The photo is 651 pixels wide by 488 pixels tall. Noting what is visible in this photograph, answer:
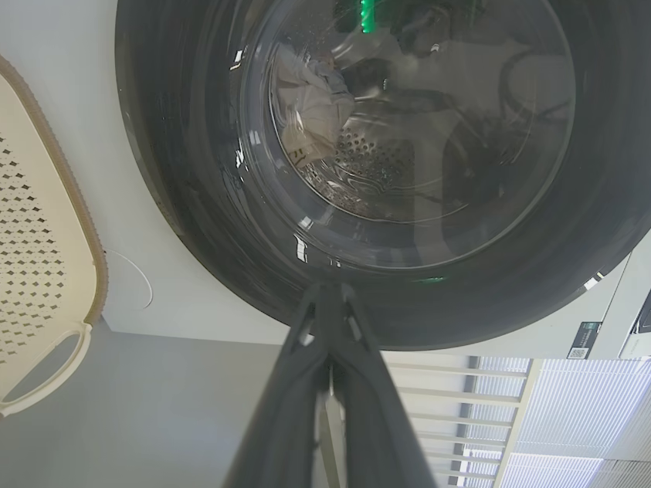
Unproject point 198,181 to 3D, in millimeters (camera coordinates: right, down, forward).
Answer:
(-114, -55, 342)

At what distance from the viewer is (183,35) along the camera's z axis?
0.280 meters

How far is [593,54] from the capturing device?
258mm

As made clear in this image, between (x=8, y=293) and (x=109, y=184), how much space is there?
0.157 m

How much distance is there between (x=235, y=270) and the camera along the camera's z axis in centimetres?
38.3

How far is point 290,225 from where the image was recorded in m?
0.391

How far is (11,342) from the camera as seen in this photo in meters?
0.364

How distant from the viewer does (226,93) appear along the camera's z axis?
0.319 metres

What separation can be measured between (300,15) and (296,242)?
207mm

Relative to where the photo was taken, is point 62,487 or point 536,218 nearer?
point 536,218

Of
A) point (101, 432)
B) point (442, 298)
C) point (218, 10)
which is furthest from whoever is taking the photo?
point (101, 432)

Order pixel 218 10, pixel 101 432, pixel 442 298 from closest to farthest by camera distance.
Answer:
pixel 218 10, pixel 442 298, pixel 101 432

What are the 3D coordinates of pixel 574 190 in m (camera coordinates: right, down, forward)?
(0.206, -0.044, 0.301)

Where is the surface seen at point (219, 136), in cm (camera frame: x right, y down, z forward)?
(-9.3, -9.4, 33.2)

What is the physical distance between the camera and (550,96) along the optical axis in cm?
29.3

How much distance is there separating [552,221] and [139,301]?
0.494 m

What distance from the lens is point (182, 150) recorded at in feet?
1.080

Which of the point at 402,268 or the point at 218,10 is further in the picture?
the point at 402,268

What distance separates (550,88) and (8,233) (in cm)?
52.7

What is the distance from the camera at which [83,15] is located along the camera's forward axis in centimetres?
30.8

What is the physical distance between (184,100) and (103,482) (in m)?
0.576

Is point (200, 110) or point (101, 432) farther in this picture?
point (101, 432)
